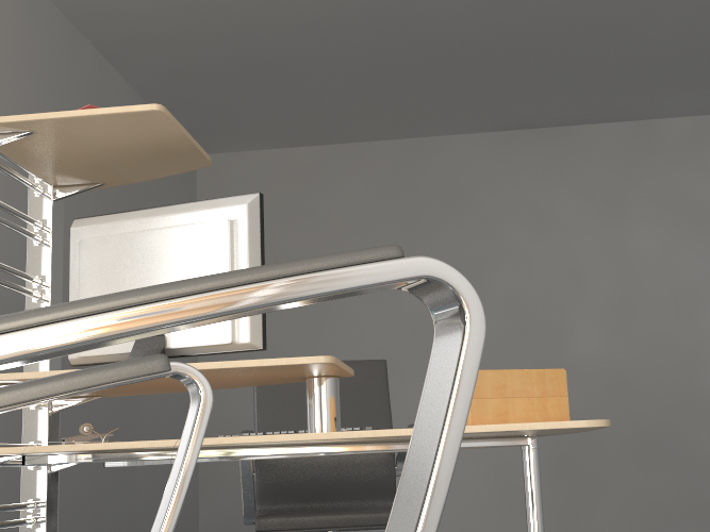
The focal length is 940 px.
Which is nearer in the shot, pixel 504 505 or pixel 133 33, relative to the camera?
pixel 133 33

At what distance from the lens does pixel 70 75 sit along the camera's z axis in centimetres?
492

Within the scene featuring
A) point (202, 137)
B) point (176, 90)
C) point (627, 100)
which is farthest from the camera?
point (202, 137)

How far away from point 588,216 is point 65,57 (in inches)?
141

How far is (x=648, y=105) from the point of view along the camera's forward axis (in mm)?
6379

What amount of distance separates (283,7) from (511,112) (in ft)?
6.91

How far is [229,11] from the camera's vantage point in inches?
193

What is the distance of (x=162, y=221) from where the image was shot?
228cm

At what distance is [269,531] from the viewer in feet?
8.86

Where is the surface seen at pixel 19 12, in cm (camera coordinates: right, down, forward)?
(-153, -116, 441)

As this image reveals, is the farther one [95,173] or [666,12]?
[666,12]

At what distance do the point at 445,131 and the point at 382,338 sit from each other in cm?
154

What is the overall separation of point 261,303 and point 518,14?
4.80 metres

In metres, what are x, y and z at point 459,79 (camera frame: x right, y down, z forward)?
(0.64, -1.15, 5.84)

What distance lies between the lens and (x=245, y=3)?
4.83m

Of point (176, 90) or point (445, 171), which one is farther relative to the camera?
point (445, 171)

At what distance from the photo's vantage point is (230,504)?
21.3 feet

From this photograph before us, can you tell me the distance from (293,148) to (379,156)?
64 centimetres

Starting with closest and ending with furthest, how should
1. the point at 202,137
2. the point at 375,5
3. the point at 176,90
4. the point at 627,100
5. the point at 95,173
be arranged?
1. the point at 95,173
2. the point at 375,5
3. the point at 176,90
4. the point at 627,100
5. the point at 202,137

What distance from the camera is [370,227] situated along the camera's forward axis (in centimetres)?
676

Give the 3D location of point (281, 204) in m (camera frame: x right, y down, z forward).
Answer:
(-0.53, -0.44, 6.88)

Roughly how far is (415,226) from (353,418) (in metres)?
3.53

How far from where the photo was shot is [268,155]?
6.97 meters
